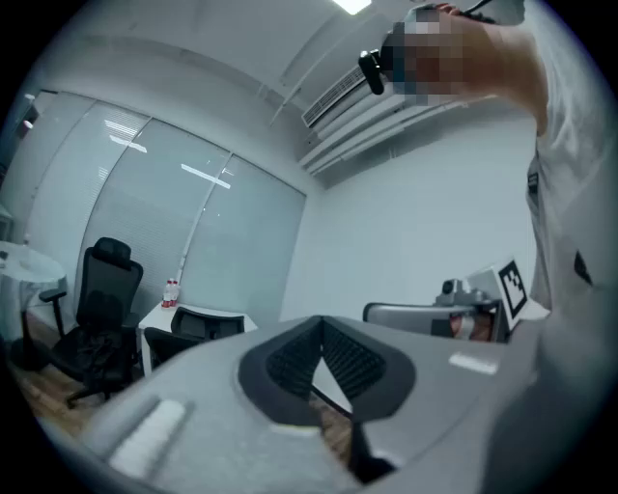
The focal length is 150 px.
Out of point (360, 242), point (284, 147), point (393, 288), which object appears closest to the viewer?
point (393, 288)

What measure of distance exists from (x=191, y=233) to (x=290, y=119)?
2130mm

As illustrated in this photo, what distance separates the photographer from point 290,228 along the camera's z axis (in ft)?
5.807

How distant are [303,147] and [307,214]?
1087 millimetres

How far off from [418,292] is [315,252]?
121.8cm

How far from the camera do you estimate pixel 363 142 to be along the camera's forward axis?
1.392 m

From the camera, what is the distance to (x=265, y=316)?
1.496 meters

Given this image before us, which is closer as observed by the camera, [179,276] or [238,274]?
[179,276]

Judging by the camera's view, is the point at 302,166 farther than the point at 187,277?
Yes

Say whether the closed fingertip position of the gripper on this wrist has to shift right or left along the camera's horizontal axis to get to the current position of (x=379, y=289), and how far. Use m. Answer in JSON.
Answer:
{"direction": "right", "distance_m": 0.529}

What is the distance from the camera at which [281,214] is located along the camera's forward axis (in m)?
1.706

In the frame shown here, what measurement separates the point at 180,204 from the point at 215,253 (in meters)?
0.587

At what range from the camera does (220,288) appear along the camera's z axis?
1.251m

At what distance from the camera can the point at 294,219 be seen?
1.810m

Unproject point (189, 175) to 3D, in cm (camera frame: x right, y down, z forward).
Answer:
(-119.1, -71.3, 109.8)

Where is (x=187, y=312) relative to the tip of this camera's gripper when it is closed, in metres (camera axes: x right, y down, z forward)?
(-0.512, 0.212, 0.352)

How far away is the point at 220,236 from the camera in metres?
1.285

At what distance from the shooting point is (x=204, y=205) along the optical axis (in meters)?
1.197

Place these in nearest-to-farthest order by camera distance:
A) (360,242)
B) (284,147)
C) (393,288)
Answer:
(393,288), (360,242), (284,147)

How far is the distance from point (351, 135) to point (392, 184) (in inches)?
30.61

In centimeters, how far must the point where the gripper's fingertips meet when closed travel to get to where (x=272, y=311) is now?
165.7

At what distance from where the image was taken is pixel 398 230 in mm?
1097

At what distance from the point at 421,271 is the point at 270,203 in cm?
161.3

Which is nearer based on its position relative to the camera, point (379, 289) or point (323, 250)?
point (379, 289)

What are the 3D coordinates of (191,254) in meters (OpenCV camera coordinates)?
(-1.089, 0.061, 1.112)

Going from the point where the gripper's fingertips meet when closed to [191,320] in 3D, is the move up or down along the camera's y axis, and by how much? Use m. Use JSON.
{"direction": "down", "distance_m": 0.261}

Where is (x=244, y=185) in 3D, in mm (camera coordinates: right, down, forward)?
(-729, -682, 1452)
